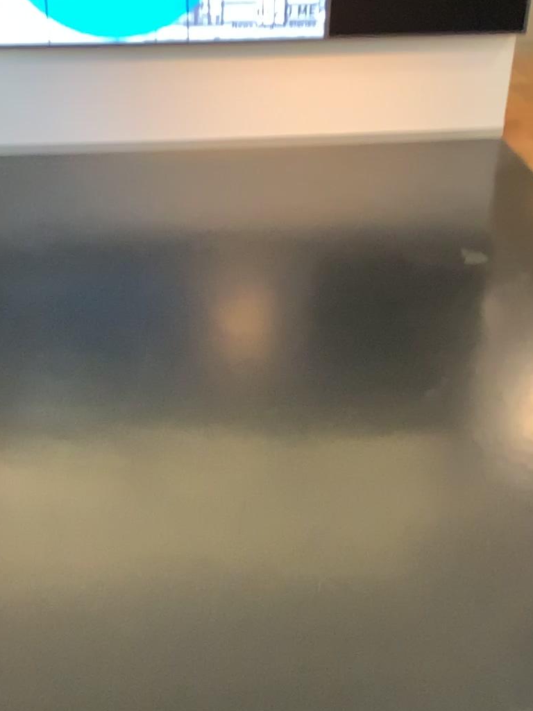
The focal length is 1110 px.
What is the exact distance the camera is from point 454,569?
4613 millimetres

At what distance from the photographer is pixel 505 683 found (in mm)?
4071

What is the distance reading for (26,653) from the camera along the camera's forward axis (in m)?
4.12

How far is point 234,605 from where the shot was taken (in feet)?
14.5

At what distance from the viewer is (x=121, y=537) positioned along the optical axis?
4.74 m
